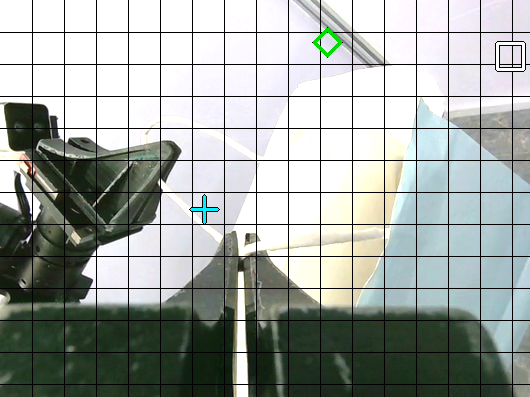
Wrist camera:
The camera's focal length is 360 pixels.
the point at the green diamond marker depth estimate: 83.8 cm.
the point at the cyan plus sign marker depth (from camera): 77.7 cm.
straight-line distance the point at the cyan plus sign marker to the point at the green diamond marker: 48.0 cm.
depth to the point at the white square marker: 67.3 cm.
